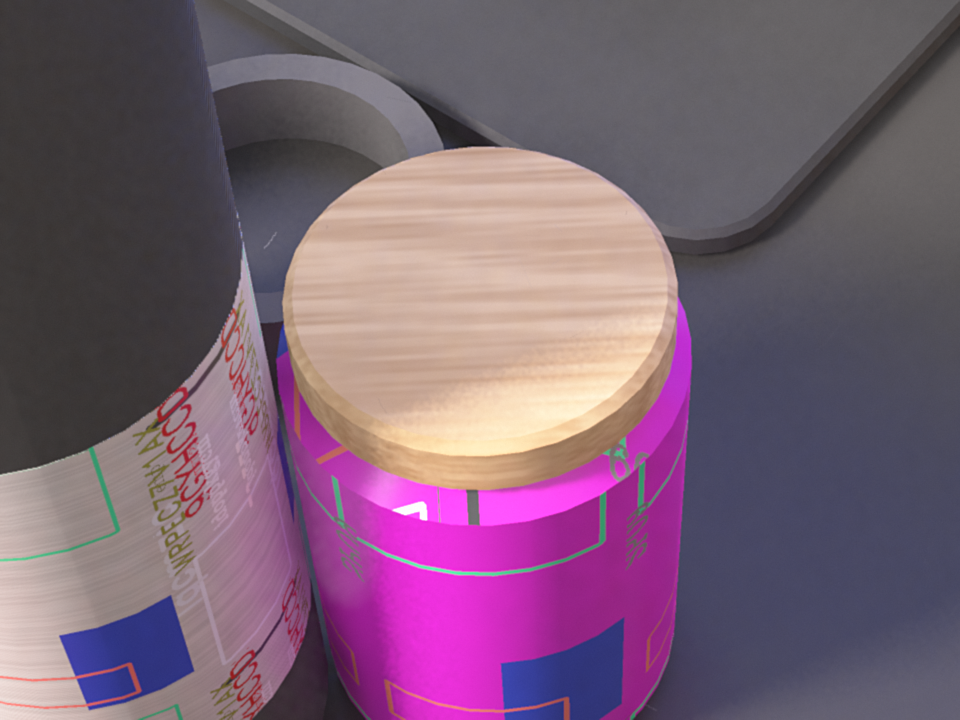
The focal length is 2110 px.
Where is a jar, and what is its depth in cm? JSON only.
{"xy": [489, 437], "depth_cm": 37.8}
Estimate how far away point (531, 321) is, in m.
0.394
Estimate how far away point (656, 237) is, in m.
0.405
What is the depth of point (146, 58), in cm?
30.7
